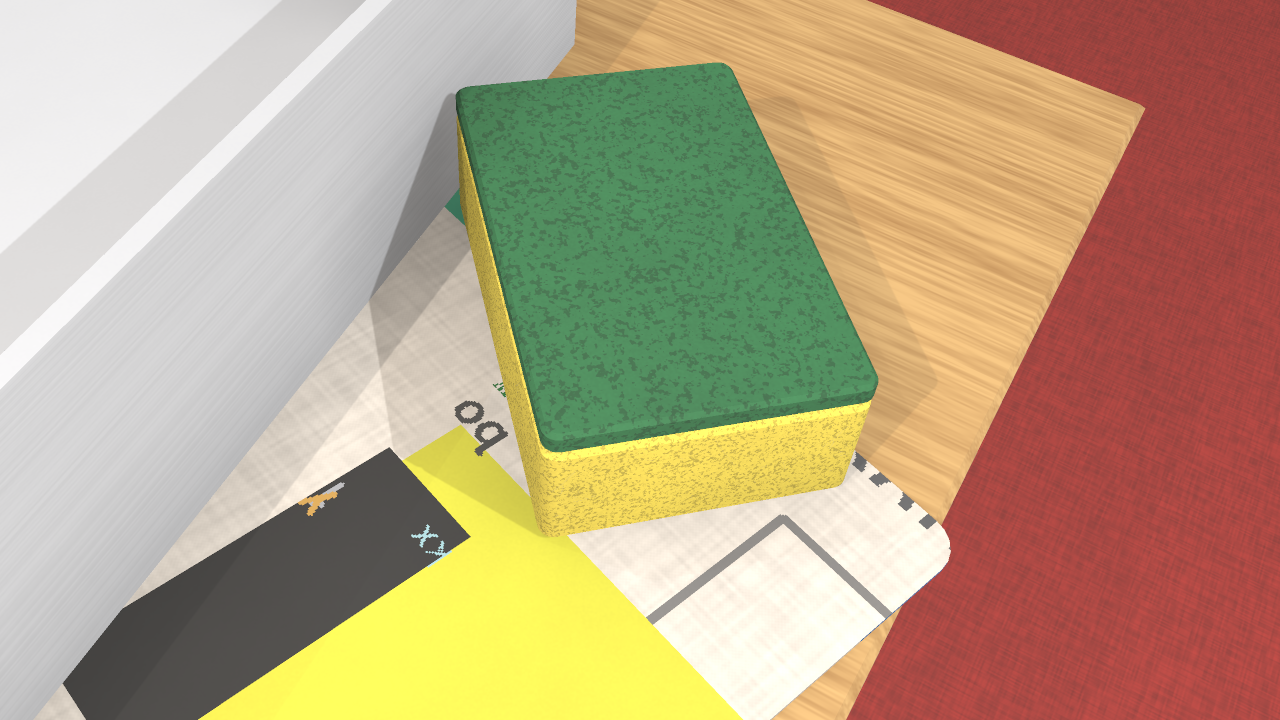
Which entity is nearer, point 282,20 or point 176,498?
point 176,498

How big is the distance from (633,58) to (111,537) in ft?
0.713

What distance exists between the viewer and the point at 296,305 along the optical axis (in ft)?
0.925

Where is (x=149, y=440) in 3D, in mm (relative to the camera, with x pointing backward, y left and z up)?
(-245, 95, -16)

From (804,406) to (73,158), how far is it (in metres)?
0.210

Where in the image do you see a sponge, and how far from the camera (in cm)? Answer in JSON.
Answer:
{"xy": [653, 298], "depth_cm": 27.3}

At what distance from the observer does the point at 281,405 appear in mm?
293

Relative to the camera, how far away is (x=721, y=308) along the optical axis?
272 millimetres

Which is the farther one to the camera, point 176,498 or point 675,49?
point 675,49

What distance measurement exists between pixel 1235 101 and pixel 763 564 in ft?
5.720

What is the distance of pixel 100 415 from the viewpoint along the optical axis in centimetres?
22.7

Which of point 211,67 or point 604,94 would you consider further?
point 211,67

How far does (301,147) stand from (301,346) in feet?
0.171

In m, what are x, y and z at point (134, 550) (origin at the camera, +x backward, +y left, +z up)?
(-0.255, 0.102, -0.038)

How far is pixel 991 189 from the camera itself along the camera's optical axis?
0.364 m

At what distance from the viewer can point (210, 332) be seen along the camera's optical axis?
25.2 cm

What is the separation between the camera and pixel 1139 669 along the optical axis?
3.901ft

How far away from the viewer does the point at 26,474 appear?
213 mm
